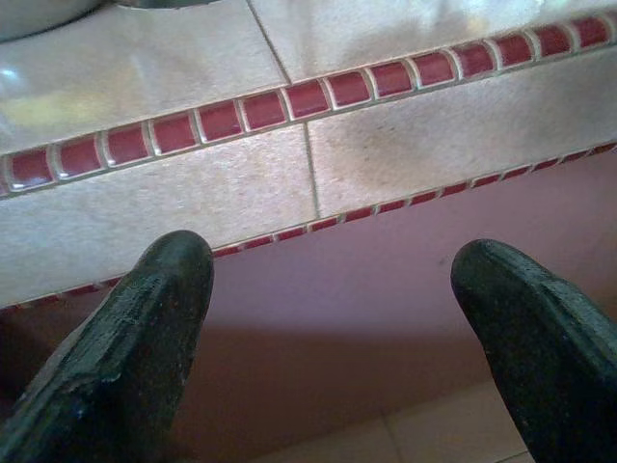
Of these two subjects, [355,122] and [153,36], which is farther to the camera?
[153,36]

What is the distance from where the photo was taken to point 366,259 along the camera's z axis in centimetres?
34.5

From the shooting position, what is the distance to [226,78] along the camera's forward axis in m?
0.189

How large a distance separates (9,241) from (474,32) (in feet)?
0.795

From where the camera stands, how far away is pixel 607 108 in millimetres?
209

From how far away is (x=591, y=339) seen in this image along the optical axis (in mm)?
60

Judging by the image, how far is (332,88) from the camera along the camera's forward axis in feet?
0.573

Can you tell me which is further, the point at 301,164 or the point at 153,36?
the point at 153,36

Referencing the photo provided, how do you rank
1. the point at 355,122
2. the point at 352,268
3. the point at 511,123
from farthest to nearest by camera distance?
1. the point at 352,268
2. the point at 511,123
3. the point at 355,122

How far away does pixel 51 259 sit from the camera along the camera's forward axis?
187mm

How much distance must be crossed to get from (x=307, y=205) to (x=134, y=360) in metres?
0.151

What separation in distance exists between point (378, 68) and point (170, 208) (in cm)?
11.7

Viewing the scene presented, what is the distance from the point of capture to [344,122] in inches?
6.94

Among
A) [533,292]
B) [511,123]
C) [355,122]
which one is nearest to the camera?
[533,292]

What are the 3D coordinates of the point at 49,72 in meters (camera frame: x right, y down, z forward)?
(-0.151, -0.092, 0.223)

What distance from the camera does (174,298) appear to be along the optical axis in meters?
0.075

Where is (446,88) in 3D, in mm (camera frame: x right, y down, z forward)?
(62, -66, 177)

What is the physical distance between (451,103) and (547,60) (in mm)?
49

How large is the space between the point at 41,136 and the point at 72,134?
0.015 metres

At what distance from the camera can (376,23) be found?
211mm

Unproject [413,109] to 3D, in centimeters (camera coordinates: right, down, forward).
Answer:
(4.8, -5.7, 18.0)

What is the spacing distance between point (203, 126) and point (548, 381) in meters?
0.152

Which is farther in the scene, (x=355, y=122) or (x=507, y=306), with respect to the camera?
(x=355, y=122)
